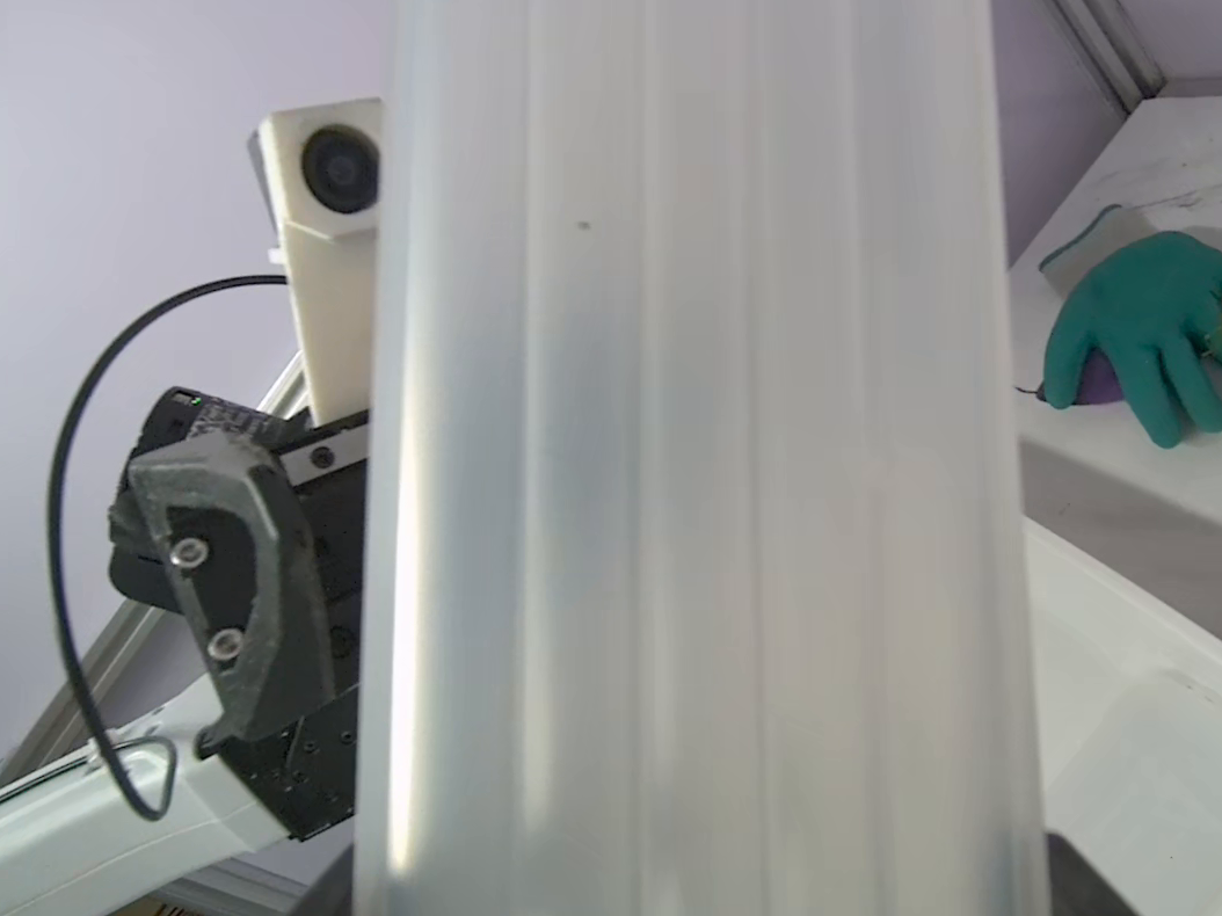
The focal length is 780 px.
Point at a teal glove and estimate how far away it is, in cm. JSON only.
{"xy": [1142, 310], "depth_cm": 49.5}
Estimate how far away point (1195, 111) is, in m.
0.595
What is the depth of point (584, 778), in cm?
7.6
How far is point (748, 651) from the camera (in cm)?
7.8
